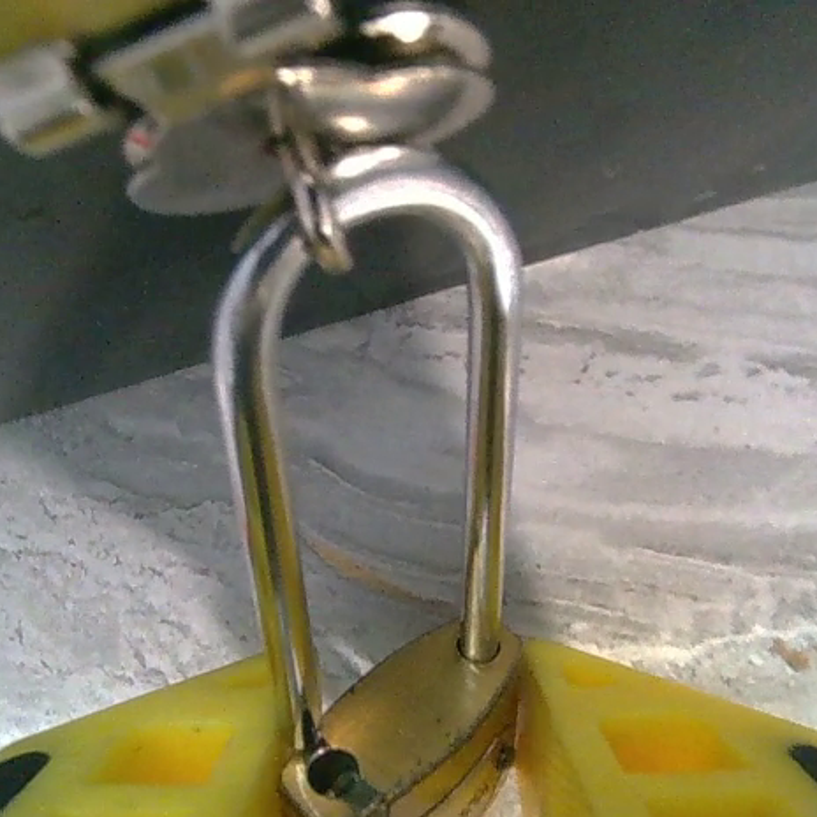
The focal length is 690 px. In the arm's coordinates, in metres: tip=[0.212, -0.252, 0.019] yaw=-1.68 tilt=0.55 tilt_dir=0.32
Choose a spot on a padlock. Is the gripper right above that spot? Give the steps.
Padlock: pixel (404, 749)
Where the gripper would land: (412, 683)
Gap right in the picture ≈ 0.005 m
Gap up in the picture ≈ 0.000 m
Picture right, in the arm's axes = (cos(yaw), sin(yaw)) = (cos(-1.68), sin(-1.68)) = (-0.109, -0.994)
Picture up, in the arm's axes = (-sin(yaw), cos(yaw)) = (0.994, -0.109)
Move = gap right * picture right + gap up * picture up = 0.005 * (-0.109, -0.994) + 0.000 * (0.994, -0.109) = (-0.001, -0.005) m
Goal = tip + move = (0.212, -0.252) + (-0.001, -0.005) = (0.211, -0.257) m
Distance to move = sqrt((-0.001)^2 + (-0.005)^2) = 0.005 m
Lined up (within 0.02 m)? 0.005 < 0.02, so yes
